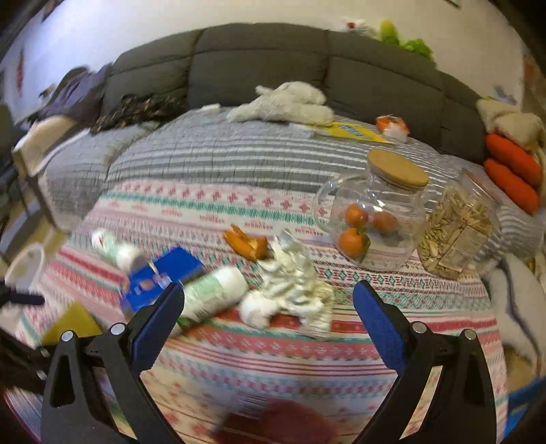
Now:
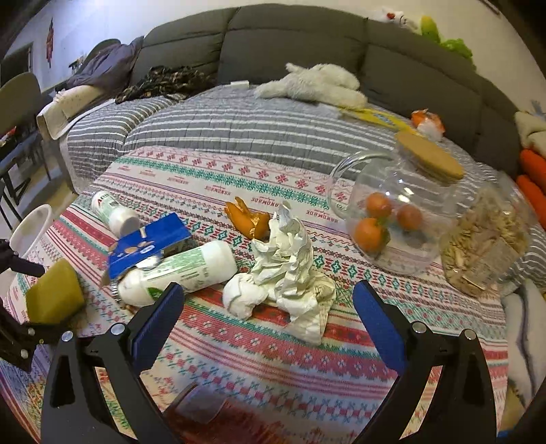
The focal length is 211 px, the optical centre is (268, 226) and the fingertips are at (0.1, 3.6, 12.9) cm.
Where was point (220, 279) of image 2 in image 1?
[236, 299]
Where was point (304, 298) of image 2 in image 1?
[312, 302]
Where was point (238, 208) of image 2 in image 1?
[235, 234]
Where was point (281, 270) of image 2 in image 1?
[289, 283]
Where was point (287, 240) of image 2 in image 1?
[290, 258]
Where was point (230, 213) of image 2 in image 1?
[229, 239]
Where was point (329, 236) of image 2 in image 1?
[318, 248]
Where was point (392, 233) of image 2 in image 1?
[371, 237]
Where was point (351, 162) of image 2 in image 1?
[333, 186]
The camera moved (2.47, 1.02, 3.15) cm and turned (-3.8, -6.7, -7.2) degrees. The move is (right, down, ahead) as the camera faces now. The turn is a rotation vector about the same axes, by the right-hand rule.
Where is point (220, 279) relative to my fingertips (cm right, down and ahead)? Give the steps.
Match in image 1: (236, 299)
Lens distortion: small
With the camera's turn undone = (236, 299) rotated by (3.8, 6.7, 7.2) degrees = (254, 280)
Parallax in x = 254 - 220 = 34 px
Pixels from centre = 254 - 268 = -14 px
Depth = (focal length * move right - pixels from centre * move ahead) / parallax = (211 * 2.47 - (-14) * 3.15) / 34 = (521.17 - (-44.1)) / 34 = 565.27 / 34 = 16.6 cm
Right of the camera: about -3.9 cm
Down from the camera: about 4.4 cm
From the fingertips = (right, down, depth) - fingertips = (-3.9, 4.4, 16.6) - (0.1, 3.6, 12.9) = (-4.0, 0.8, 3.7) cm
Would closing now pinch that exact spot? no
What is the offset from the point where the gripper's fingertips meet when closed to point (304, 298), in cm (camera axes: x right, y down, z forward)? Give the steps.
Match in image 1: (312, 302)
Lens distortion: small
With the camera's turn undone = (312, 302) rotated by (3.8, 6.7, 7.2) degrees = (328, 295)
Parallax in x = 328 - 304 = 24 px
Pixels from centre = 328 - 268 = 60 px
Depth = (focal length * move right - pixels from centre * move ahead) / parallax = (211 * 2.47 - 60 * 3.15) / 24 = (521.17 - 189) / 24 = 332.17 / 24 = 13.8 cm
Right of the camera: about 2.5 cm
Down from the camera: about 5.0 cm
From the fingertips = (right, down, depth) - fingertips = (2.5, 5.0, 13.8) - (0.1, 3.6, 12.9) = (2.4, 1.4, 0.9) cm
Would closing now pinch that exact spot? maybe
